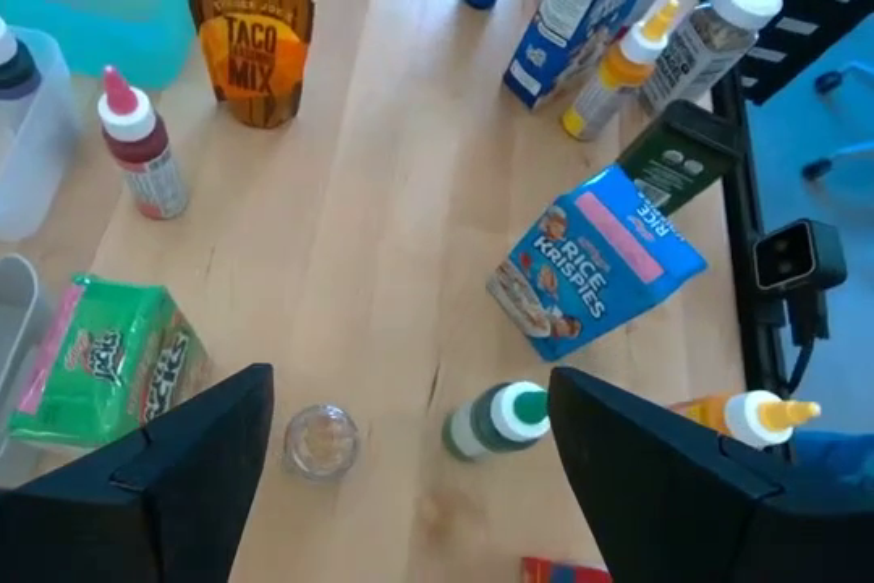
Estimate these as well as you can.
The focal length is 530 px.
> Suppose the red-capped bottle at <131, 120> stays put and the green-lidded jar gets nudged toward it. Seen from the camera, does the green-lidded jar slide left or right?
Left
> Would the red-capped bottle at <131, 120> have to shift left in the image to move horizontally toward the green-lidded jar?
No
